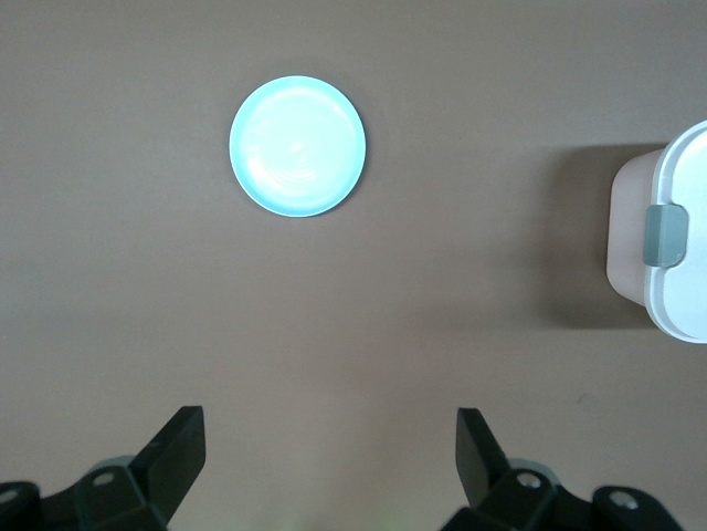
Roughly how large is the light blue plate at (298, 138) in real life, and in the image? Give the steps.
True span ≈ 18.4 cm
Edge pixels: (297, 76), (297, 216)
Span in the image = 216 − 76 = 140 px
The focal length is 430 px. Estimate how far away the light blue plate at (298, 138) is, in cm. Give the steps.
Distance from the camera = focal length × true span ÷ span in the image = 430 × 18.4 ÷ 140 = 56.5 cm
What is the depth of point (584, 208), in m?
0.591
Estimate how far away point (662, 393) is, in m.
0.626
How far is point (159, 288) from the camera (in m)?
0.631
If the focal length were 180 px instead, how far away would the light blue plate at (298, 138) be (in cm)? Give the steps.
Distance from the camera = focal length × true span ÷ span in the image = 180 × 18.4 ÷ 140 = 23.7 cm
